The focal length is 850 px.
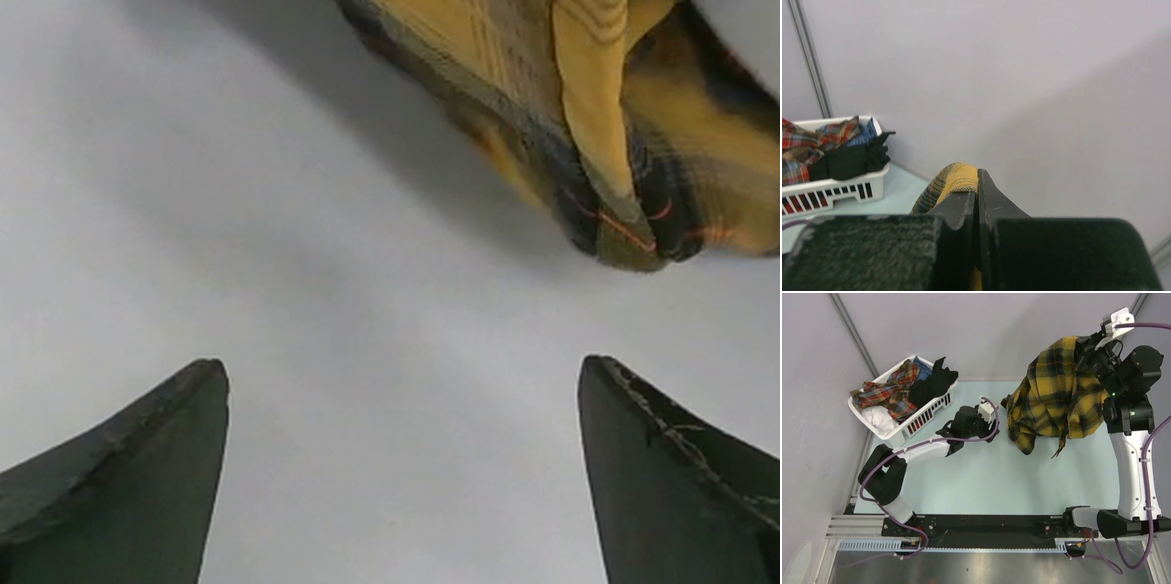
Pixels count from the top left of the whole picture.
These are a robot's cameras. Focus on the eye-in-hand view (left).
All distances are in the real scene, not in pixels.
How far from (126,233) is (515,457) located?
152mm

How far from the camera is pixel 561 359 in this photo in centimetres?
27.8

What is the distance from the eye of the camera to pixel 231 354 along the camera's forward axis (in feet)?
0.926

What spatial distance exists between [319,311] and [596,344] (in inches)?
3.63

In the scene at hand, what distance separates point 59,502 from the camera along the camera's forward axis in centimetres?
8.6

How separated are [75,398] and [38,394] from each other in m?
0.013

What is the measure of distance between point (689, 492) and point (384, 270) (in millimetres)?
203

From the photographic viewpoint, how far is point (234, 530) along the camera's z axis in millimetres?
266

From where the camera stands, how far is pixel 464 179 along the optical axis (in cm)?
29.7

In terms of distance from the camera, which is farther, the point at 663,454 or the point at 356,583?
the point at 356,583

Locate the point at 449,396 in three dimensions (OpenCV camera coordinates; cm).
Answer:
(2.0, 3.4, 27.6)

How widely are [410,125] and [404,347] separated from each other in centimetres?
8.2

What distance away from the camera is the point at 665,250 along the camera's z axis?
244mm

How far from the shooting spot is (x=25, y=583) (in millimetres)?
73

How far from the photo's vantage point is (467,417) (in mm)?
274

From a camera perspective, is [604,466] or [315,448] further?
[315,448]

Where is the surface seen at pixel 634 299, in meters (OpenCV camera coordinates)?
(0.083, 0.002, 0.283)

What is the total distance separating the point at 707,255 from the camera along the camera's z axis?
0.940ft

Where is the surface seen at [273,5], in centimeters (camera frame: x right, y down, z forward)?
(-4.3, -10.9, 32.0)

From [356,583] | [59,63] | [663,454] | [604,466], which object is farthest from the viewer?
[59,63]

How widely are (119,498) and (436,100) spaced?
23.5 centimetres

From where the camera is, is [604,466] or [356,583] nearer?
[604,466]

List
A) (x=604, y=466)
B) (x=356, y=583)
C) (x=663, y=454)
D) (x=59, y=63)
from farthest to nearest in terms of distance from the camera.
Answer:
(x=59, y=63), (x=356, y=583), (x=604, y=466), (x=663, y=454)
